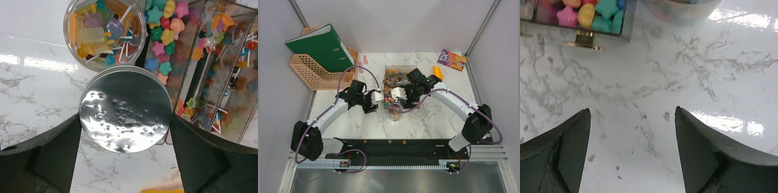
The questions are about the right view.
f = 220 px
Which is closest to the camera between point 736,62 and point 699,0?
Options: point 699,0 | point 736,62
point 699,0

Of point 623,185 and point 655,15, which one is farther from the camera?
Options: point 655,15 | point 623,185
point 623,185

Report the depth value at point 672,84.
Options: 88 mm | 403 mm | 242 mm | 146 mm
242 mm

